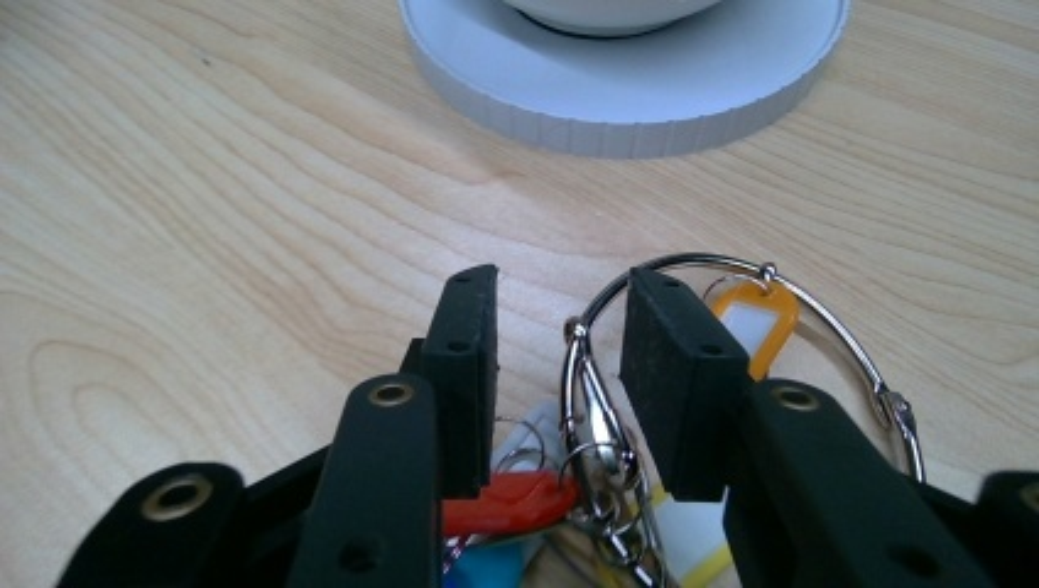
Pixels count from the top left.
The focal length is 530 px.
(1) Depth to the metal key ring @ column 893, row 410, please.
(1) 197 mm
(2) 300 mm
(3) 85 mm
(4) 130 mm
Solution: (4)
